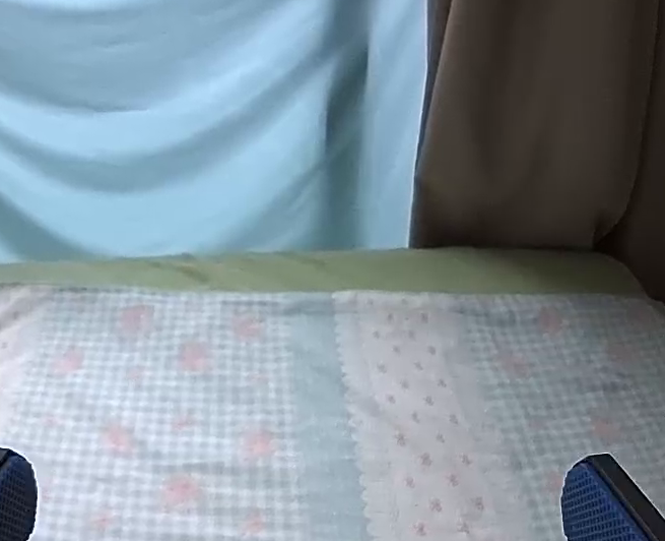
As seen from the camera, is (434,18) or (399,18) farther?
(399,18)

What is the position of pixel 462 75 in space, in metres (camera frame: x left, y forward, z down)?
(-0.193, 0.883, -0.287)

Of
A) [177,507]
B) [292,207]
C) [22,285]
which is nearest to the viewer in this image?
[177,507]

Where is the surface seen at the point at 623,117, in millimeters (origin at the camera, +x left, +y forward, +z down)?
(-463, 900, -242)

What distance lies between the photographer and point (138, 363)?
79.8cm

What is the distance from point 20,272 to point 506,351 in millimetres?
764

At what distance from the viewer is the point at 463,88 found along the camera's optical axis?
897 mm

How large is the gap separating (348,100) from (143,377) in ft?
2.05

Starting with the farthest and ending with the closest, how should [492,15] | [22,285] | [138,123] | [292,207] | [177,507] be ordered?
1. [292,207]
2. [138,123]
3. [22,285]
4. [492,15]
5. [177,507]

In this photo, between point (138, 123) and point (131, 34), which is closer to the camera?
point (131, 34)

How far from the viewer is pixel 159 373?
0.79 metres

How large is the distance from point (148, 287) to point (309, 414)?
344mm

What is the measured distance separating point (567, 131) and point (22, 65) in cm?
93.8

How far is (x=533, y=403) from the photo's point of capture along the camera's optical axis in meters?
0.77

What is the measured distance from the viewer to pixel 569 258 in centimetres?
104.2

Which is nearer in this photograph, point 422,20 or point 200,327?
point 200,327

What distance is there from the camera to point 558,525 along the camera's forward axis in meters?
0.62

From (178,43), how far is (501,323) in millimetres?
705

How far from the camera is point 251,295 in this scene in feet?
3.01

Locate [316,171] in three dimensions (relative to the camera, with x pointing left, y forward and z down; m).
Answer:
(0.030, 1.190, -0.189)

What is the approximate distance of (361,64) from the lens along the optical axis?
1.08 meters

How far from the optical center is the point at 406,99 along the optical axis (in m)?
1.12

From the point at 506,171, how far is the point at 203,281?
50.8cm
